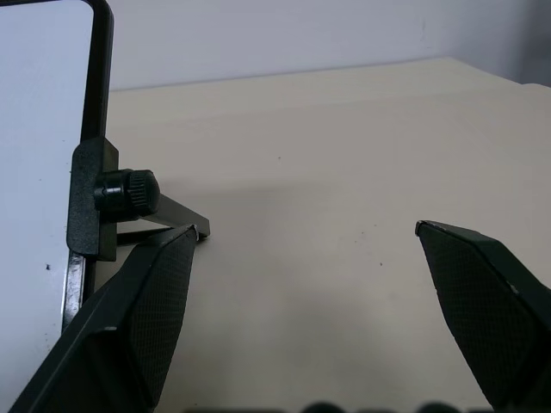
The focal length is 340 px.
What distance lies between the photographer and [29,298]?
0.288 feet

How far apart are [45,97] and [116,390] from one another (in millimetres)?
100

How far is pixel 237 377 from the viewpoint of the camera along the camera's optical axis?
127 mm

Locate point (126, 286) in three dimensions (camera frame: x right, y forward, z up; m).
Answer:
(-0.028, 0.065, -0.016)

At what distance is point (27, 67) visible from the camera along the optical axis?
0.392 ft

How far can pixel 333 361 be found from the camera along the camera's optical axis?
129 millimetres

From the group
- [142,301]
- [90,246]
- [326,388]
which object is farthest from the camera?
[326,388]

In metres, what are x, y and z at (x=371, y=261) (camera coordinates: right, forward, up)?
(0.051, 0.173, -0.028)

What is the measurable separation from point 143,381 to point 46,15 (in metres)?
0.136

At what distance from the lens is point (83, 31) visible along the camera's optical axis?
12.2cm

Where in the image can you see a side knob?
[126,191]

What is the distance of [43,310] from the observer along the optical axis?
8.6cm

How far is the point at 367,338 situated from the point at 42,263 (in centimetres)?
11.4

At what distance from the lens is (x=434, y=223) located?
0.099 metres

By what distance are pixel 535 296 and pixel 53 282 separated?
0.361 ft

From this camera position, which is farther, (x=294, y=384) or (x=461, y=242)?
(x=294, y=384)

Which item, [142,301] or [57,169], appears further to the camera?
[57,169]

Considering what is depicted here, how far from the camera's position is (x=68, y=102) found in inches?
4.40
